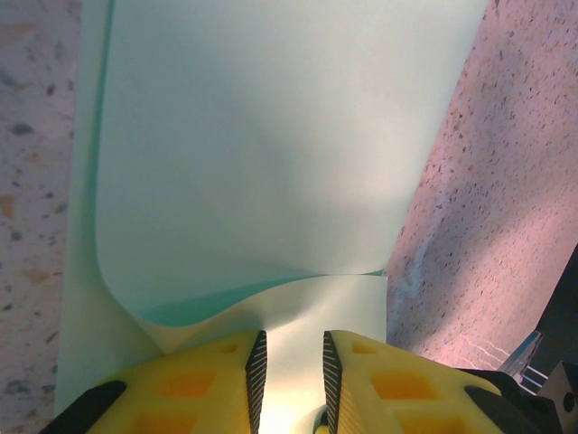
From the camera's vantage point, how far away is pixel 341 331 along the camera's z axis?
0.086m

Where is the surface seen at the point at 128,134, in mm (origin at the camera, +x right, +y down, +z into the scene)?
(-25, -13, 54)

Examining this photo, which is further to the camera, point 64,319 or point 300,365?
point 300,365

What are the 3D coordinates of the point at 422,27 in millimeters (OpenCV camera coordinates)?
(34, -48, 89)

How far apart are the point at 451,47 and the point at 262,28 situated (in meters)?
0.066

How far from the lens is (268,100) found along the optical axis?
0.069 meters

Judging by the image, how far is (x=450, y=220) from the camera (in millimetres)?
145

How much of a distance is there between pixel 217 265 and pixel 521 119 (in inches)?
6.02

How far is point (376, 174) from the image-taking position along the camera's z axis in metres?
0.100

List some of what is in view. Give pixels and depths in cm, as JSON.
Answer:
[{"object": "paper", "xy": [262, 136], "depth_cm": 7.1}]

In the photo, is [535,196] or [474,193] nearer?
[474,193]

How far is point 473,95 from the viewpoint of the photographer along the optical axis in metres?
0.119

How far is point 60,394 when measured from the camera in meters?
0.063

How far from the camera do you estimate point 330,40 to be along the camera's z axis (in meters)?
0.072

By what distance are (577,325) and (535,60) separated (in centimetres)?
49.9

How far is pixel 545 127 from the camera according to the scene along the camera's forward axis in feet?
0.594

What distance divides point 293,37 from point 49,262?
0.057 m
